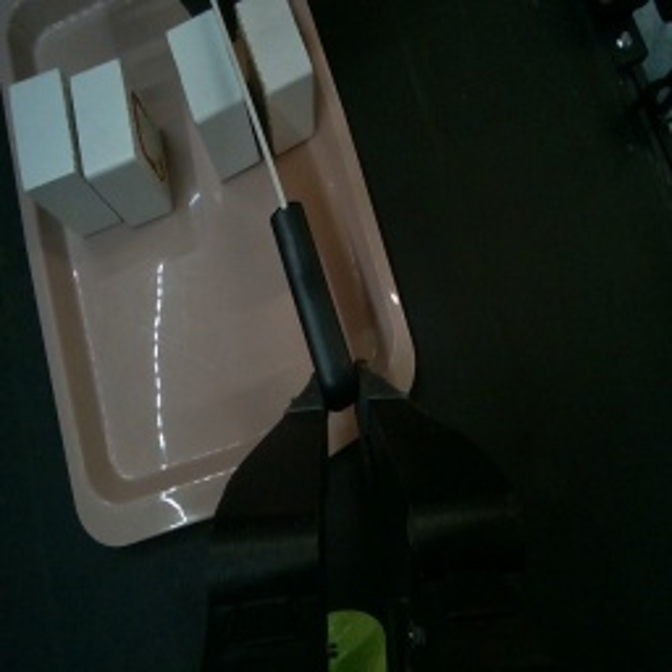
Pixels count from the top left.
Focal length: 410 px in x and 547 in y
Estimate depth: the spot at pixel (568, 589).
Roughly 0.175 m from the viewpoint.
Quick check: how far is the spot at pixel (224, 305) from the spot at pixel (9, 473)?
Roughly 0.108 m.
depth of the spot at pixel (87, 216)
Roughly 0.182 m from the viewpoint.
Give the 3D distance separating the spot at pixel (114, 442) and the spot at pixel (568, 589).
0.203 m or so.
